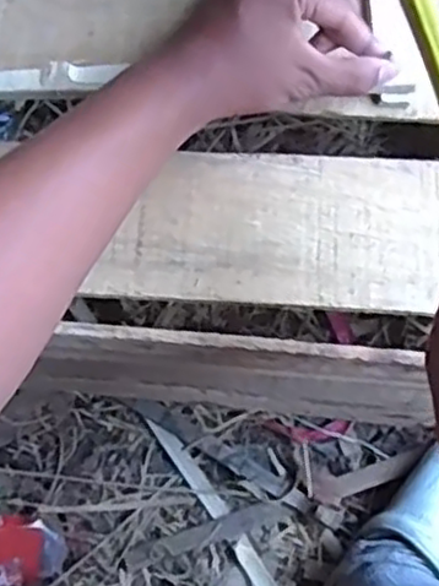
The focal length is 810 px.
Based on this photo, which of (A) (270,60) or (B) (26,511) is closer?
(A) (270,60)

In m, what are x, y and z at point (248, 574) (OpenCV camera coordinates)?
(0.027, 0.249, 0.776)

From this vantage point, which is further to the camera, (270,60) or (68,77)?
(68,77)

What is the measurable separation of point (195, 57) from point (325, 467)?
1.582ft

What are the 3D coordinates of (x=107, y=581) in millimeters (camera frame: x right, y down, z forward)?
(-100, 255, 778)

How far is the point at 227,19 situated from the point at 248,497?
1.596ft

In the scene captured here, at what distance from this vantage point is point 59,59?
493 millimetres

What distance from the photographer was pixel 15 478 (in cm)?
77.8

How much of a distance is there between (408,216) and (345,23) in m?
0.117

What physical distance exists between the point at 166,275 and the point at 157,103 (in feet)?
0.343

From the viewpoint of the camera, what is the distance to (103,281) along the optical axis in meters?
0.463

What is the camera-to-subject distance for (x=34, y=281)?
357mm

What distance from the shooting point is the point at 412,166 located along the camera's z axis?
1.546ft

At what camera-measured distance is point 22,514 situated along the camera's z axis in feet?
2.539

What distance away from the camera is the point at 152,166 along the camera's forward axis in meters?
0.416

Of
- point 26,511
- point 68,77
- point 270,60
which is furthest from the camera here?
point 26,511

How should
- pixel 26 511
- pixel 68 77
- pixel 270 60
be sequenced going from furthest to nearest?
pixel 26 511 > pixel 68 77 > pixel 270 60

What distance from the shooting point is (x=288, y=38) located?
424 mm

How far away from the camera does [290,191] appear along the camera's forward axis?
0.472 m

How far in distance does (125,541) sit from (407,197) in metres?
0.463

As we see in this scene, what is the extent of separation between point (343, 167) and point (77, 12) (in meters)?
0.197

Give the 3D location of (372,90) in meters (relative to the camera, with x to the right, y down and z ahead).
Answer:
(0.090, -0.119, 0.462)
